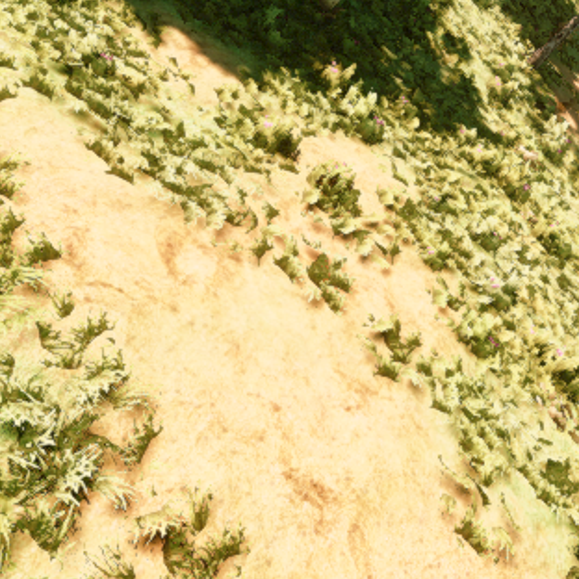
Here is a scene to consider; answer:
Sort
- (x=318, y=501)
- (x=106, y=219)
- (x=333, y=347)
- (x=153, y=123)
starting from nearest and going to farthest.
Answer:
(x=318, y=501) → (x=106, y=219) → (x=333, y=347) → (x=153, y=123)

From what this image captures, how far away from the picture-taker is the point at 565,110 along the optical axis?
38.9ft

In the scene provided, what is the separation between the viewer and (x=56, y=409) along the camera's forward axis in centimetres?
379

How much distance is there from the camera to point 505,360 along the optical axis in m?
6.27

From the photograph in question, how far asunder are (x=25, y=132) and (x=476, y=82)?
8.37 meters

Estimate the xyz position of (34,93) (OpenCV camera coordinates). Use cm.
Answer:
(-218, -171, 515)

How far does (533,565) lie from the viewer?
4961 mm

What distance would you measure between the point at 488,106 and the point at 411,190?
394 centimetres

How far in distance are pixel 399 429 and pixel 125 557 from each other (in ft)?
7.60

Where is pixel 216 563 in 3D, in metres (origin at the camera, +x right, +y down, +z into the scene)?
(-0.39, 1.51, 3.75)

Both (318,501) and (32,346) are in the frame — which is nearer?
(32,346)

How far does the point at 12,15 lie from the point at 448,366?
17.4ft

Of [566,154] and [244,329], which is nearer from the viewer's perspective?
[244,329]

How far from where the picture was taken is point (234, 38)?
7390 millimetres

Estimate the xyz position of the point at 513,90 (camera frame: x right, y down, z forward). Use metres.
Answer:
(4.46, -3.97, 10.96)

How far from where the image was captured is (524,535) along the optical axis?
508cm

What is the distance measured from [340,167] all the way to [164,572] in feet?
14.4

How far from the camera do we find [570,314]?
24.7ft

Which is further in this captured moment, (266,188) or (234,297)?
(266,188)

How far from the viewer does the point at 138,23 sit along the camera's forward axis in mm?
6603

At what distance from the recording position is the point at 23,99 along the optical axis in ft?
16.6

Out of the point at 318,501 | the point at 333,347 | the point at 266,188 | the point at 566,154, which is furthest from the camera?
the point at 566,154

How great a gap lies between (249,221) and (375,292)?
1.44 meters
